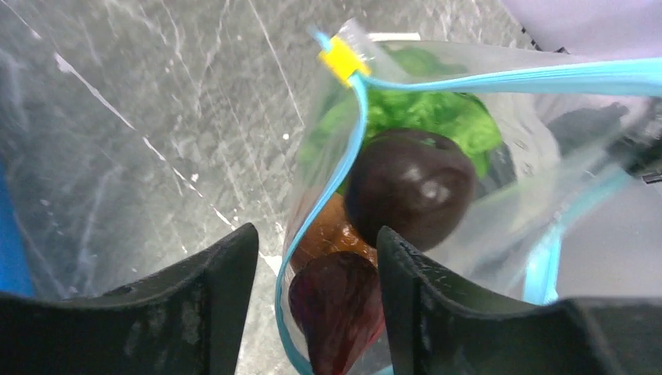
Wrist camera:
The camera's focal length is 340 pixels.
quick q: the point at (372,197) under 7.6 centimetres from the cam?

No.

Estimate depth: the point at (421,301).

7.6 centimetres.

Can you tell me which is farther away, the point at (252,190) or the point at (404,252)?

The point at (252,190).

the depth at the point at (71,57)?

33.0 centimetres.

